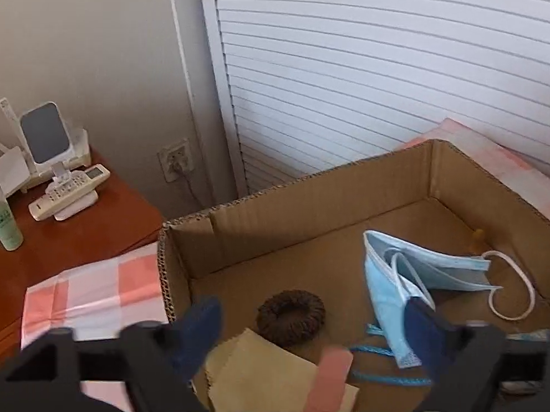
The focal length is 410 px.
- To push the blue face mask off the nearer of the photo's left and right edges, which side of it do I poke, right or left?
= left
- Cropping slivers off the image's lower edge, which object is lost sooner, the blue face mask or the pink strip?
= the pink strip
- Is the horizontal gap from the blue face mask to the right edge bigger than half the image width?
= no
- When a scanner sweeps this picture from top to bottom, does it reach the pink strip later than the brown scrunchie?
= yes
